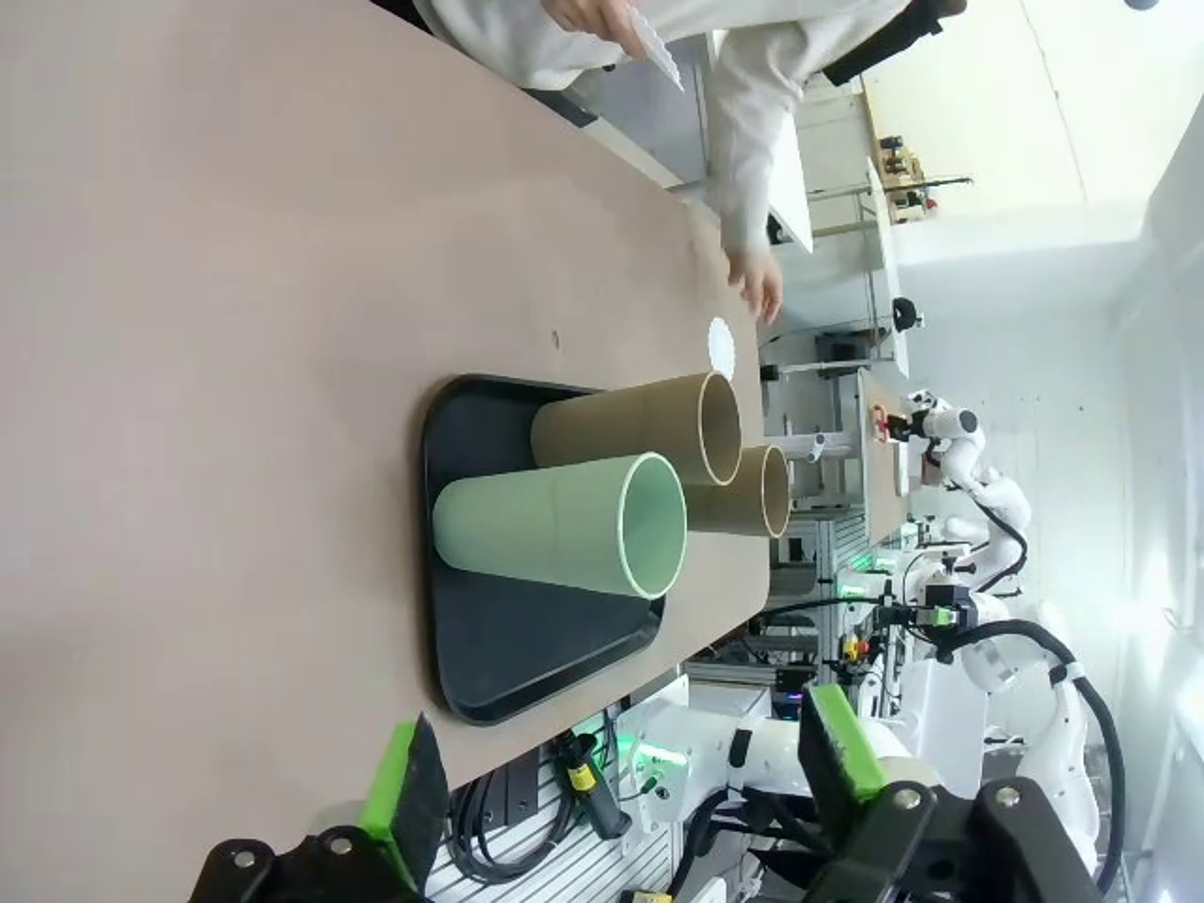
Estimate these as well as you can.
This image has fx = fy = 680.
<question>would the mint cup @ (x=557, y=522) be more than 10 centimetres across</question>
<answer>No</answer>
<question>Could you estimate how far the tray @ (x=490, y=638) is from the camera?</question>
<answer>50 centimetres</answer>
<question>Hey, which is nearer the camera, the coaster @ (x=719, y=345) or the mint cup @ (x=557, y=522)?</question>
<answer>The mint cup</answer>
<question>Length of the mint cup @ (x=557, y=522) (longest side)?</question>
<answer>17 centimetres</answer>
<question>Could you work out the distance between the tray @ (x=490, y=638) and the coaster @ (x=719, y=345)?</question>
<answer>59 centimetres</answer>
